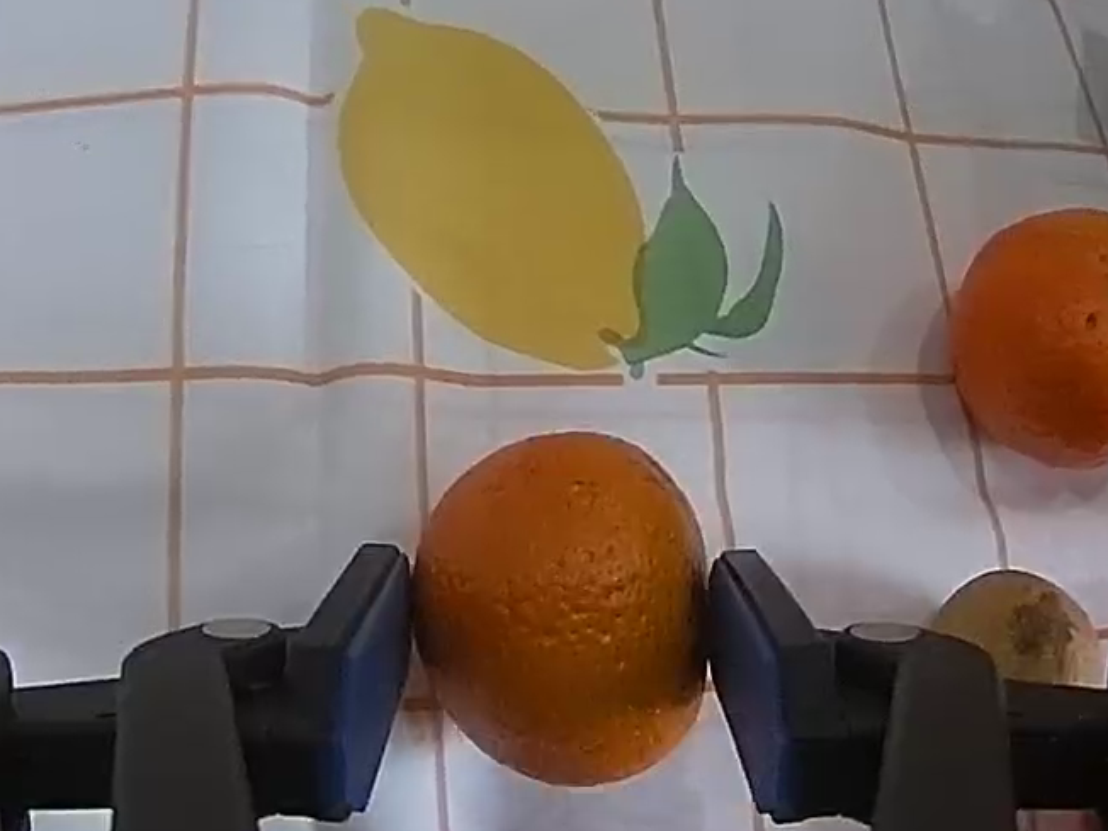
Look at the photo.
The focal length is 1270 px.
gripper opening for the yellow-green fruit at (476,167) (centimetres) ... 5.3
